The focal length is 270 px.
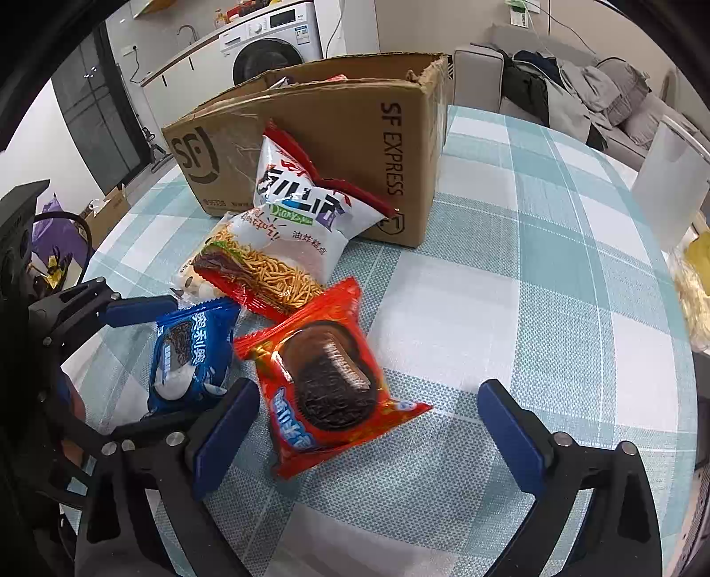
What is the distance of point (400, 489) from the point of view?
10.6 centimetres

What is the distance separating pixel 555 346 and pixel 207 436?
0.175 metres

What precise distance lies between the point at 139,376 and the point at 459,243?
256mm

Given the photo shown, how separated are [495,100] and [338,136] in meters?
1.272

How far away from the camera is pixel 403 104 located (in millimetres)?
97

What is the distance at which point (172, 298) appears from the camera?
0.537 feet

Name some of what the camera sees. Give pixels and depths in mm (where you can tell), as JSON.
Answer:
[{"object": "white-and-red noodle snack bag", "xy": [289, 231], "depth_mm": 121}, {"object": "red Oreo pack", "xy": [329, 377], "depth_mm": 100}, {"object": "brown SF cardboard box", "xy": [346, 133], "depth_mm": 119}, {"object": "washing machine", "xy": [271, 49]}, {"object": "blue Oreo pack", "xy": [191, 360]}]

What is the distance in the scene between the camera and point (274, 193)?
11.4 cm

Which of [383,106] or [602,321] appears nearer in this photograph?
[383,106]

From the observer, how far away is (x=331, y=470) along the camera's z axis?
0.114 meters

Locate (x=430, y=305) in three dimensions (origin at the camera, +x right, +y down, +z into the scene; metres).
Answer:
(0.037, -0.001, 0.157)

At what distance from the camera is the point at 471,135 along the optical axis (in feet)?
0.943

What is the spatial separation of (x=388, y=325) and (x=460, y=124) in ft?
1.099

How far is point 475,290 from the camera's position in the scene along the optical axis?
0.160 m

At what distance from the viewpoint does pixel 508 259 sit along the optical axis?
17.0cm

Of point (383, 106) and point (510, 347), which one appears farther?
point (510, 347)

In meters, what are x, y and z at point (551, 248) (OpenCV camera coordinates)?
(0.142, -0.046, 0.173)

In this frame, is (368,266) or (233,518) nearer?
(233,518)
